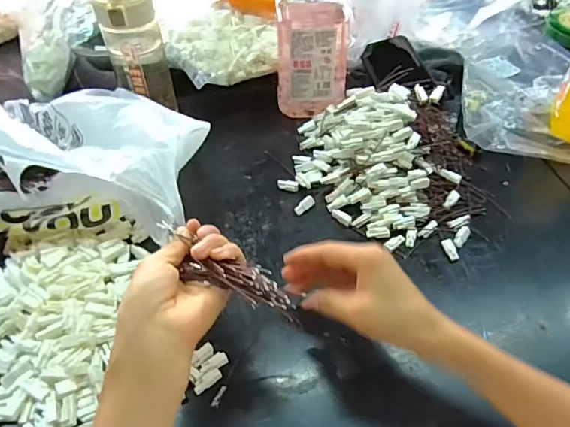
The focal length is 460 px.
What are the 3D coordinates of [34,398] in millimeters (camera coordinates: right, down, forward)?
(-207, 153, 394)

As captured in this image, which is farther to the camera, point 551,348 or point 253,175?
point 253,175

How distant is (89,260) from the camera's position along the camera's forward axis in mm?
487

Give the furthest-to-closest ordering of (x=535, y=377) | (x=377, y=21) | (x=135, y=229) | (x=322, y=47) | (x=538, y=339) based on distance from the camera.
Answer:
(x=377, y=21)
(x=322, y=47)
(x=135, y=229)
(x=538, y=339)
(x=535, y=377)

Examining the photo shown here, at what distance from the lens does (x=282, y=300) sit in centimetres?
34.5

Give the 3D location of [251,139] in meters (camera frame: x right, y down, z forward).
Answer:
(-0.045, -0.103, 0.643)

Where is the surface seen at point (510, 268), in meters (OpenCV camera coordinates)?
(0.242, 0.058, 0.488)

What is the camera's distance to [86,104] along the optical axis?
53.1cm

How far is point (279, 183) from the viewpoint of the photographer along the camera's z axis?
1.862 feet

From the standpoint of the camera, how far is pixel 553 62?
2.471 ft

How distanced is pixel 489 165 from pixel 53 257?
526 mm

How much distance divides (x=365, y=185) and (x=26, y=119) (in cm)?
45.0

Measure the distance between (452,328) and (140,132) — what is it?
346 millimetres

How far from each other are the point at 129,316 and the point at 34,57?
0.551 metres

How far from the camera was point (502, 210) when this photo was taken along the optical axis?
21.15 inches

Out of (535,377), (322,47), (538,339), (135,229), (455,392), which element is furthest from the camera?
(322,47)

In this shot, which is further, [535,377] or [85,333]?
[85,333]

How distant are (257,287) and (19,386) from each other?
0.770 feet

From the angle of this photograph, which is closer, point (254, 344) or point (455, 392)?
point (455, 392)

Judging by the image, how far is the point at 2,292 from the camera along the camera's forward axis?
0.467 meters

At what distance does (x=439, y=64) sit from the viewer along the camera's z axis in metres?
0.692

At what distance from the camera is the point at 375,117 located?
555mm

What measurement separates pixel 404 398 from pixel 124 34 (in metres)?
0.490
